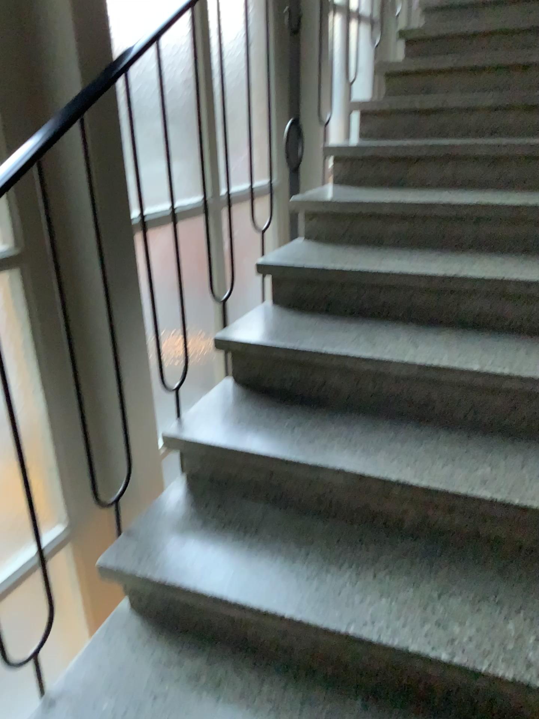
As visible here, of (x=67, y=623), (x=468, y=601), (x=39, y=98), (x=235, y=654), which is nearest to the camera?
(x=468, y=601)

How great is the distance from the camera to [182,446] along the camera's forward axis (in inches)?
61.0

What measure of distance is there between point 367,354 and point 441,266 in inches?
17.8

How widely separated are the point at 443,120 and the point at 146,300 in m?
1.60

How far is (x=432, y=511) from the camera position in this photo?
1.34 meters

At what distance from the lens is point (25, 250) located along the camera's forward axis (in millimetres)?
1563

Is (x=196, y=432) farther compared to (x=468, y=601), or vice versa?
(x=196, y=432)

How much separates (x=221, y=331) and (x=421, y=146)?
119 centimetres

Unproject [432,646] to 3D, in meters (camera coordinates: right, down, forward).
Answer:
(0.31, 0.55, 1.11)

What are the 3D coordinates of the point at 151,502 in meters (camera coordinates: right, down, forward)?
(-0.38, 0.49, 1.92)

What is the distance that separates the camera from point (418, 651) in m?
1.11

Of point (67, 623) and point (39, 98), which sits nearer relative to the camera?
point (39, 98)

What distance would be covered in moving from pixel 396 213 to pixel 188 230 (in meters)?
0.84

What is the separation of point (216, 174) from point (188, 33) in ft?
1.70

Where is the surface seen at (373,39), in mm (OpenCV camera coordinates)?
(514, -1526, 2912)

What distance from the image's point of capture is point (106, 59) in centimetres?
151

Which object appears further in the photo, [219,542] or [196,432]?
[196,432]

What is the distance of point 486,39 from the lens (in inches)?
107

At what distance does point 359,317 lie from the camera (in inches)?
74.3

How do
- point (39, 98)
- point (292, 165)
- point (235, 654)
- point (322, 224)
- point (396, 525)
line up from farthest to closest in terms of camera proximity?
point (292, 165) > point (322, 224) > point (39, 98) > point (396, 525) > point (235, 654)

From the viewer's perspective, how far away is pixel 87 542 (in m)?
2.03

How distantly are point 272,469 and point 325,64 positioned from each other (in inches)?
81.9

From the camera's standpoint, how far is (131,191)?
1.71 meters
